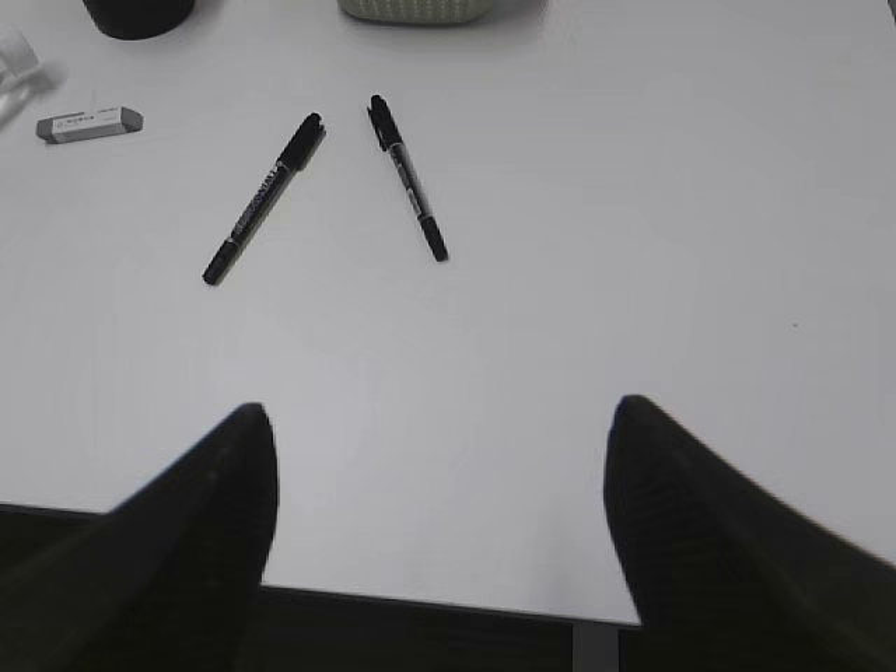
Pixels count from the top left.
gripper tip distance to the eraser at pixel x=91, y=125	42.4 centimeters
